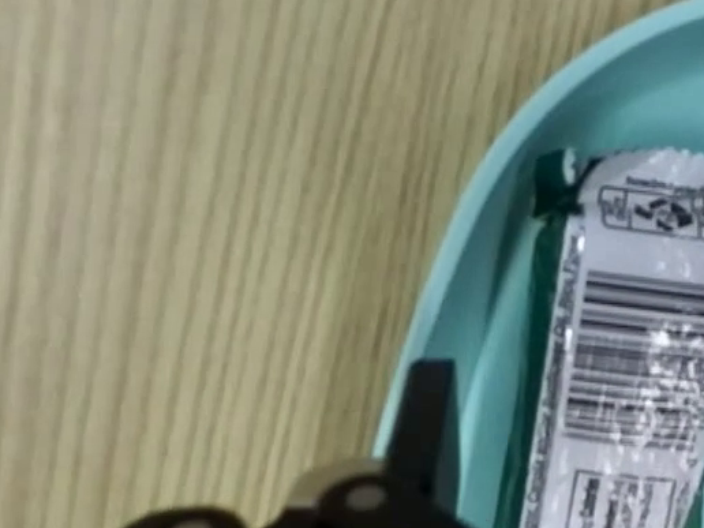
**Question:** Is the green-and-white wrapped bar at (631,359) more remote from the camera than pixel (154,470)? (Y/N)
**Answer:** N.

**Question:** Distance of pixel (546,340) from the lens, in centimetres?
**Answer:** 17.5 centimetres.

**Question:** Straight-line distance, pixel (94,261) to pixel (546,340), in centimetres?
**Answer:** 9.0 centimetres.

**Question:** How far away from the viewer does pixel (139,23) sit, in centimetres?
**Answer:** 19.4 centimetres.

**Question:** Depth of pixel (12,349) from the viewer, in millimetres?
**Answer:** 213 millimetres.

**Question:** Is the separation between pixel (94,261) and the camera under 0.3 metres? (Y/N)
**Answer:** Y.

